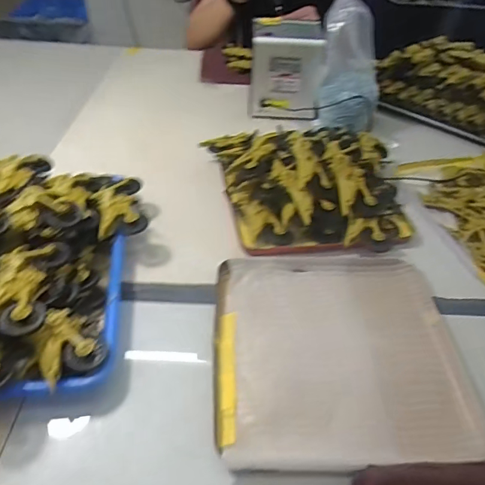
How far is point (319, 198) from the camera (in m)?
0.569
